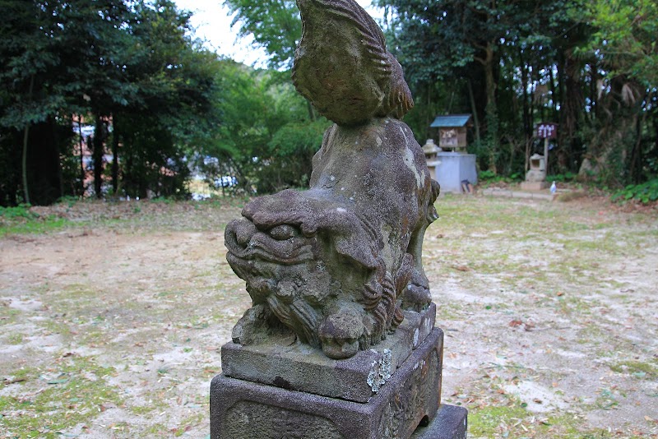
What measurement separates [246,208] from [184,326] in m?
3.23

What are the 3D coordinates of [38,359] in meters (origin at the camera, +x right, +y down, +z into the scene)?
(-2.18, 1.05, 4.09)

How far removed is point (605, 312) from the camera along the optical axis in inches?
203

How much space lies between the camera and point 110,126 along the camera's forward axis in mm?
14992

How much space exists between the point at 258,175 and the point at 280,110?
216cm

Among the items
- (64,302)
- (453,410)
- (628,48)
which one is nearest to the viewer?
(453,410)

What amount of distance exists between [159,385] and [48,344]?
128 centimetres

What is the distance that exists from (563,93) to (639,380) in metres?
15.4

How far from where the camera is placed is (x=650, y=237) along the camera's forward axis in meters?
8.46

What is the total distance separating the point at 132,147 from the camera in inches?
600

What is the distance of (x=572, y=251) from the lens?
7711mm

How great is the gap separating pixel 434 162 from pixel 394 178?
45.0 ft

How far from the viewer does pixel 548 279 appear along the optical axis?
6.34 meters

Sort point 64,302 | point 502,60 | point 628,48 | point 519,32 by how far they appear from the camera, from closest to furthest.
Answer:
1. point 64,302
2. point 628,48
3. point 519,32
4. point 502,60

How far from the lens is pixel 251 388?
202 centimetres

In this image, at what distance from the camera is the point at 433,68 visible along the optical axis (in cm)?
1606

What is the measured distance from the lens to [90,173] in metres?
15.3

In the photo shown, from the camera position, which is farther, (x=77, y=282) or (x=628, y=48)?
(x=628, y=48)

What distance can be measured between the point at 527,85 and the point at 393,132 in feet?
57.6

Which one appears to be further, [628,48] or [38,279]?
[628,48]

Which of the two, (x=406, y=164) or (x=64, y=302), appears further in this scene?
(x=64, y=302)

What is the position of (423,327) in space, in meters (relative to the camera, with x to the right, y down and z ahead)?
(0.43, 0.49, 2.47)

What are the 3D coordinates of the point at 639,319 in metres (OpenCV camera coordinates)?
(2.82, 0.91, 4.95)
